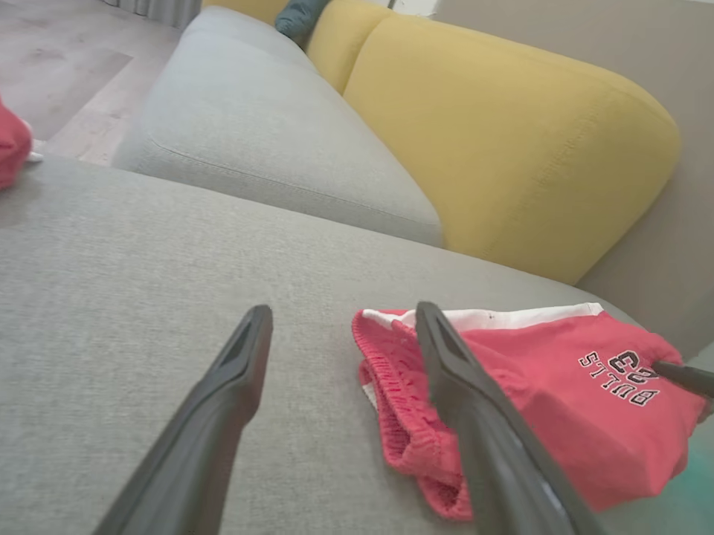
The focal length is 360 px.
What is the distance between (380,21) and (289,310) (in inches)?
60.30

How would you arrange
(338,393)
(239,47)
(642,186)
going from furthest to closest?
(239,47), (642,186), (338,393)

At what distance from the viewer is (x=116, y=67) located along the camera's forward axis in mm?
1652

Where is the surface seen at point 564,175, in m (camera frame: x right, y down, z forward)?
(0.343, -0.152, 0.618)

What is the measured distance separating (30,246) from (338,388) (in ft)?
0.667

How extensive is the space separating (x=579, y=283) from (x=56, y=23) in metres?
2.678

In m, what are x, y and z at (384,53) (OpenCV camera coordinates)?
(0.091, -0.721, 1.244)

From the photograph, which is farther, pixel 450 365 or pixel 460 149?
pixel 460 149

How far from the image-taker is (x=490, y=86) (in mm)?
759

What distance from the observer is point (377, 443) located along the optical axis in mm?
196

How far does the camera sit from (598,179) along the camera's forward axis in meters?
0.629

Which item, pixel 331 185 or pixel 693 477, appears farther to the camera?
pixel 331 185

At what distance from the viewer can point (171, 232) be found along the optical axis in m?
0.271

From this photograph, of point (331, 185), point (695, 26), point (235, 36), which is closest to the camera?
point (331, 185)

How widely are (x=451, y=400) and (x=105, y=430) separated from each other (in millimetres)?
149

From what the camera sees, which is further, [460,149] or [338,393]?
[460,149]

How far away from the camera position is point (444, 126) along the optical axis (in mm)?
857

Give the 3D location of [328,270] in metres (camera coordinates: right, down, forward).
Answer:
(-0.025, 0.003, 0.313)

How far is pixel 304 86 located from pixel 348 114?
14.8 centimetres

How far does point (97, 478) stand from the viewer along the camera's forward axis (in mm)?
132

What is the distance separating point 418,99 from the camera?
3.233 ft

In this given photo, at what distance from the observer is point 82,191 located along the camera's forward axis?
0.899 ft

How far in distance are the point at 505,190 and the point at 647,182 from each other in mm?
254
